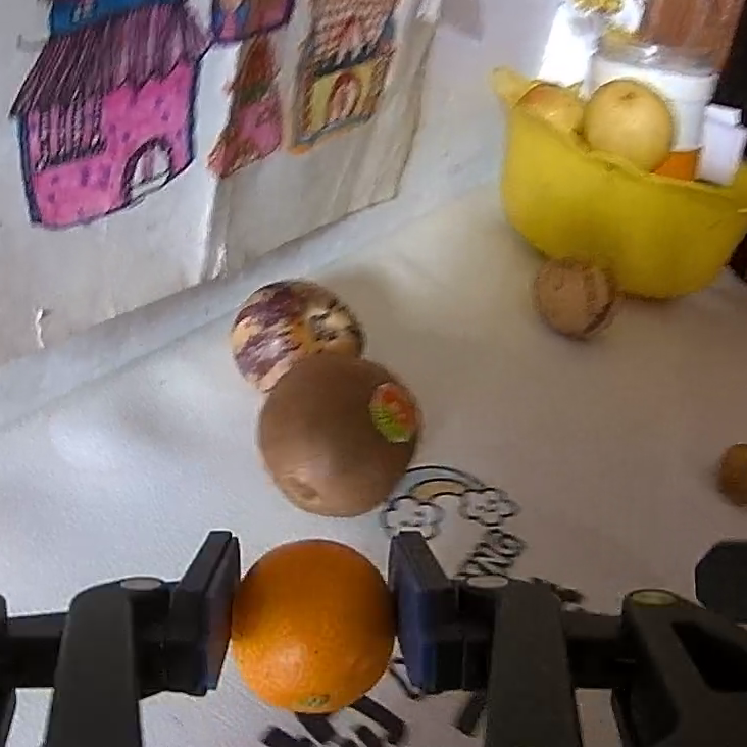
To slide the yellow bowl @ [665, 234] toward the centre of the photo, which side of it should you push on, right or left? Right
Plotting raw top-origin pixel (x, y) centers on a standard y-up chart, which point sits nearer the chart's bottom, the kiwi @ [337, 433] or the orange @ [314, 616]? The kiwi
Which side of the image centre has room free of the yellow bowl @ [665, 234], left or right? Left
